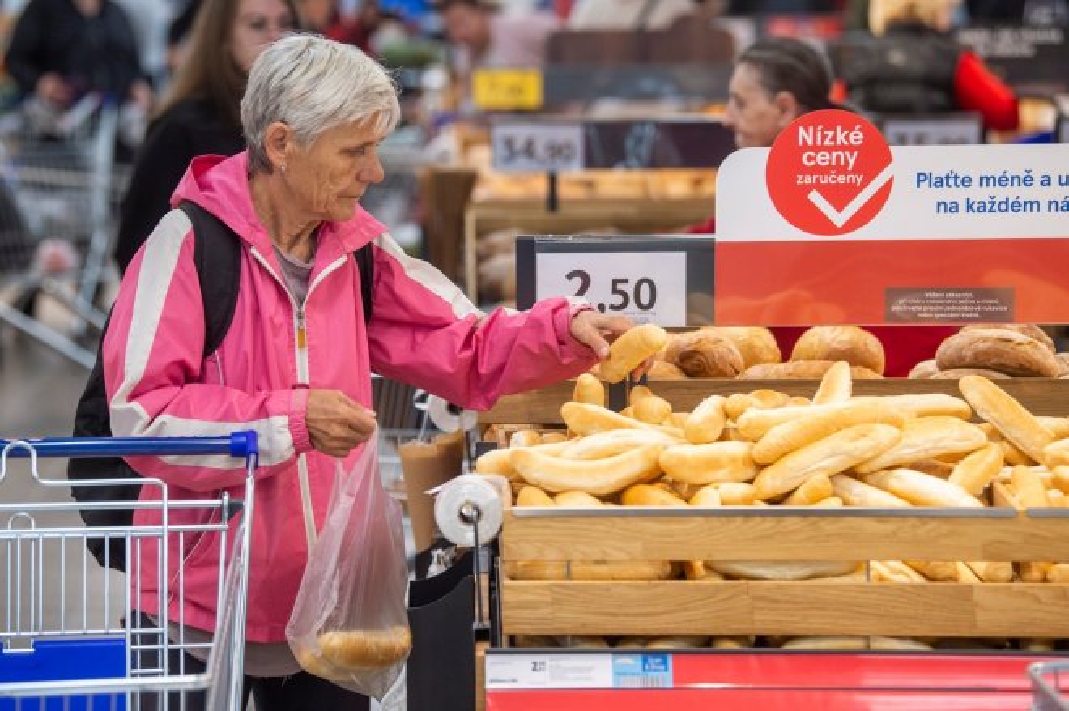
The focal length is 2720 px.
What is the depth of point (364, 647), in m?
4.326
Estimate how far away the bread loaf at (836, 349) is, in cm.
533.4
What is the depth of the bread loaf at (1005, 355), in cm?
509.9
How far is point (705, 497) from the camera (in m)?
3.875
